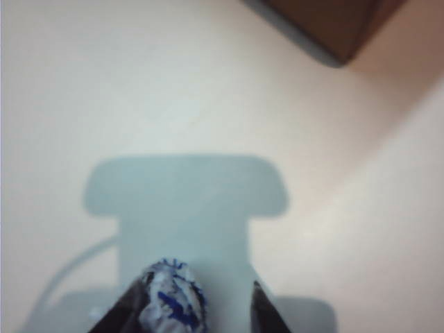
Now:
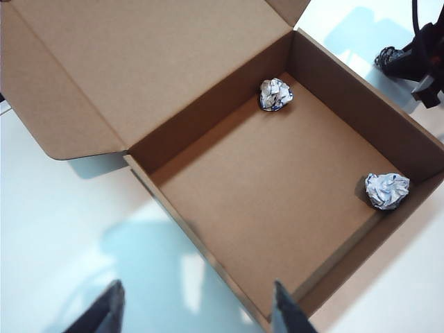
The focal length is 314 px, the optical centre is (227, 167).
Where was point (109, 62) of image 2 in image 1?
out of view
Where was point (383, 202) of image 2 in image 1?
out of view
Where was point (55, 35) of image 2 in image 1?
out of view
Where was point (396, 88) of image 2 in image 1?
out of view
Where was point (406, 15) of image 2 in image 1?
out of view
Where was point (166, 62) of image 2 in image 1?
out of view
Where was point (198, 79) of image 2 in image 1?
out of view
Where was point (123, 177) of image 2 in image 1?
out of view
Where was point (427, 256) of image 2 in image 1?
out of view
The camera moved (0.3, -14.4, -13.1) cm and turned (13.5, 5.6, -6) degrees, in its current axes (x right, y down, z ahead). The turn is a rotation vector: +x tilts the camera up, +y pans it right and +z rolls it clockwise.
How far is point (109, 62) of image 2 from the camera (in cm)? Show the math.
In image 1: out of view, so can't triangulate
Depth ≈ 28.2 cm
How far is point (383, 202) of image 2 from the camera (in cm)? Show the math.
In image 1: out of view, so can't triangulate
Depth ≈ 28.5 cm
